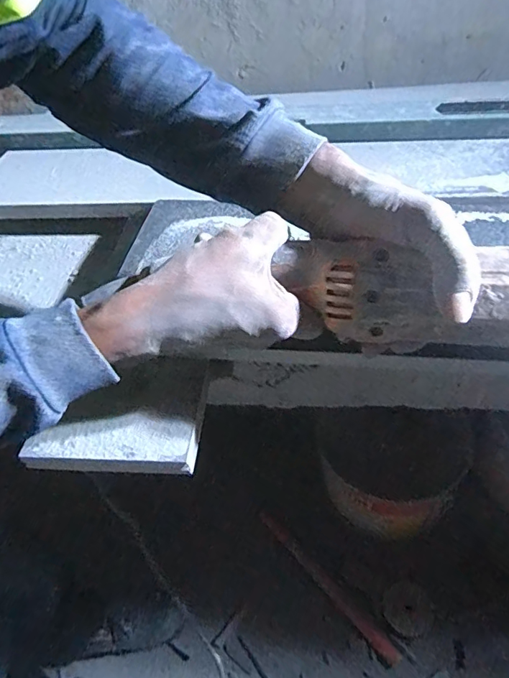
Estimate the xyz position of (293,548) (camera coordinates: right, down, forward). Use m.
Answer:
(0.085, 0.455, 1.018)

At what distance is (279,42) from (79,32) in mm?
458

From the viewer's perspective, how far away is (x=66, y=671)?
2.663 ft

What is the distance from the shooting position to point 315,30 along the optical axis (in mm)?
656

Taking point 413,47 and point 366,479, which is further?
point 366,479

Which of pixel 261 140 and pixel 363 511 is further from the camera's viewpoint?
pixel 363 511

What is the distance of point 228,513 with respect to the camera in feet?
3.52

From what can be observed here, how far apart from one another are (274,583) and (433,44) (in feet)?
3.31

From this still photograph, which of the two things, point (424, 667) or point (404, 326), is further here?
point (424, 667)

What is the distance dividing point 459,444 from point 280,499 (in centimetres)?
40.7

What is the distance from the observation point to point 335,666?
87.8cm

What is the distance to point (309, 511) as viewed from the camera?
41.08 inches

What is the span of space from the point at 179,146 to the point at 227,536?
36.50 inches

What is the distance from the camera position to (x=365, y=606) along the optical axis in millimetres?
931

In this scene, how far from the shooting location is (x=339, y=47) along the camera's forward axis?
0.67m

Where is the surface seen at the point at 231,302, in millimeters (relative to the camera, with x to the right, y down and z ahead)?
(-14, -22, 281)

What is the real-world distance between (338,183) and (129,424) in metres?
0.22

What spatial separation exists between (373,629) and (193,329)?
2.910 feet

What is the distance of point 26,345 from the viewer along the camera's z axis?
25.6 centimetres

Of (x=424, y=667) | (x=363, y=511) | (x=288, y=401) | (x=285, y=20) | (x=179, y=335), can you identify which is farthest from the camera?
(x=363, y=511)

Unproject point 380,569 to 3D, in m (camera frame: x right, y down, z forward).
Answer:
(0.257, 0.470, 0.955)

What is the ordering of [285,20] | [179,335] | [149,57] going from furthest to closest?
[285,20]
[149,57]
[179,335]

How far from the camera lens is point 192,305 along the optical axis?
0.27 m
